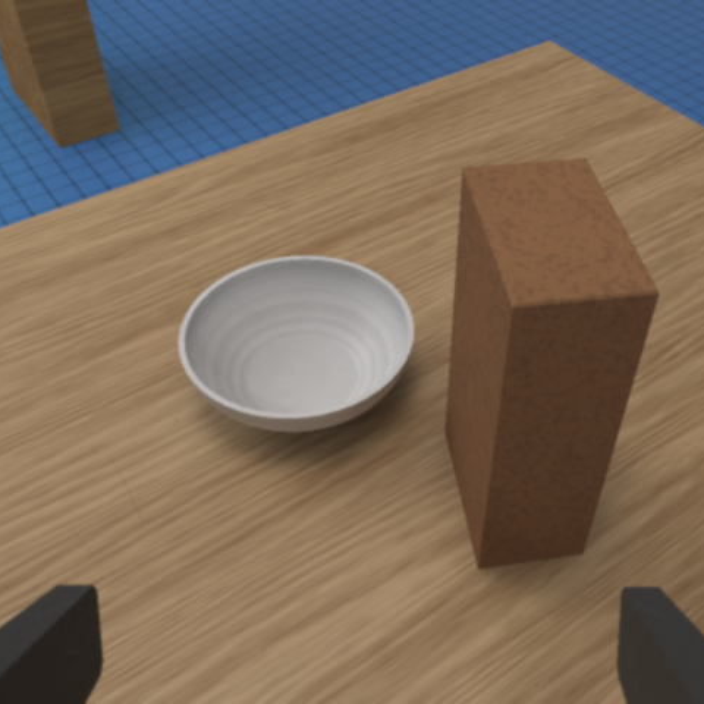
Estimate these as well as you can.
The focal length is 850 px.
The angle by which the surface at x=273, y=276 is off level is 71°.
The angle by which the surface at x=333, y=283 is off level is 62°.
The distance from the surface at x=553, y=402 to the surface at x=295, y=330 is 8 in.
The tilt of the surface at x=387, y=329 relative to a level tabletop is 53°.
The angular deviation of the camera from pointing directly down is 45°.
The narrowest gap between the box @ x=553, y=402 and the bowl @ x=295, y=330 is 1 in.
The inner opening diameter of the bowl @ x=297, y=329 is 4 in.
